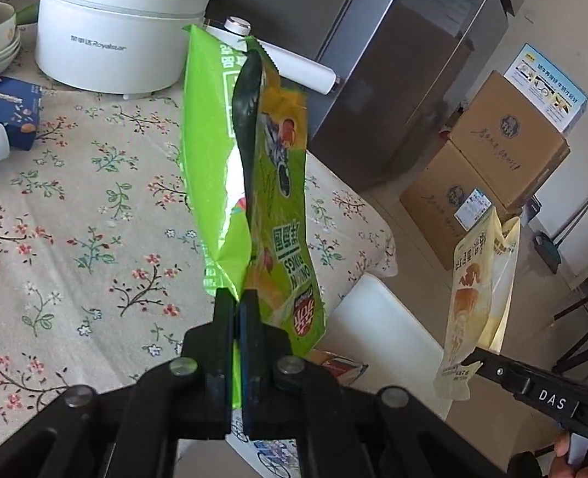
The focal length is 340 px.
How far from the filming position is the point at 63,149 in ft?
0.84

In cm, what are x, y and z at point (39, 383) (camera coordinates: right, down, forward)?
(-14.4, 9.1, 14.4)

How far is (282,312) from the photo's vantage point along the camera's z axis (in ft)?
0.55

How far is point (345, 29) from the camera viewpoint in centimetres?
45.8

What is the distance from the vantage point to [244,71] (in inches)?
4.66

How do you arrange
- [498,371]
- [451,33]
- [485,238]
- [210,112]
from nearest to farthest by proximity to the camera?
[210,112], [498,371], [485,238], [451,33]

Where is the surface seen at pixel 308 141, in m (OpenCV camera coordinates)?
(0.028, -0.170, 0.573)

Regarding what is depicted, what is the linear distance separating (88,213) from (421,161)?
4.697ft

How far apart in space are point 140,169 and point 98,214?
72 mm

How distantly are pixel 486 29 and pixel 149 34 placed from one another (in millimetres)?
943

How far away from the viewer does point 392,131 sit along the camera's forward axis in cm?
81.9

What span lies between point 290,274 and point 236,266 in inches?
2.47

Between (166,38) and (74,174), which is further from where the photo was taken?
(166,38)

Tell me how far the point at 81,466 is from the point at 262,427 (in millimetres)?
41

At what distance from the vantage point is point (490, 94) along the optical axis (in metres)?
0.88

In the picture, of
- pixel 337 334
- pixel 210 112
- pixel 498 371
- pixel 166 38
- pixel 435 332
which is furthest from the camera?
pixel 435 332

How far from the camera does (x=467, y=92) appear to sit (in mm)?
1020

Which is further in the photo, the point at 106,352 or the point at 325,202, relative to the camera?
the point at 325,202

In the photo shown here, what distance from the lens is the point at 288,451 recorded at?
32.8 cm

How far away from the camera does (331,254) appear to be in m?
0.34

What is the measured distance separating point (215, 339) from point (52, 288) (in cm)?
16.5

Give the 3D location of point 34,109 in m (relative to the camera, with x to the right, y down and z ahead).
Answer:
(-0.244, -0.122, 0.234)

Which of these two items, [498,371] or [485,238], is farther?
[485,238]
